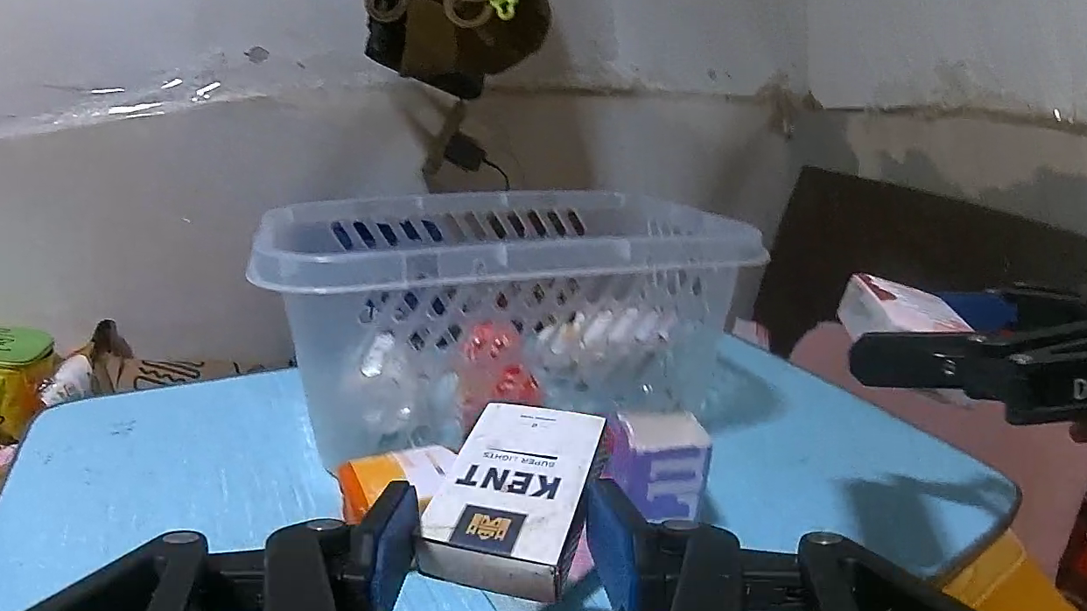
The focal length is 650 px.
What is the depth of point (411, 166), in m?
1.10
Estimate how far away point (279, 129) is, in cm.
100.3
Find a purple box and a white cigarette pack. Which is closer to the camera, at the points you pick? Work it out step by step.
Purple box: at (658, 454), depth ≈ 27.0 cm
White cigarette pack: at (502, 526), depth ≈ 13.8 cm
Compare the depths: 13.8 < 27.0
Closer: white cigarette pack
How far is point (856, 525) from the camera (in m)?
0.30
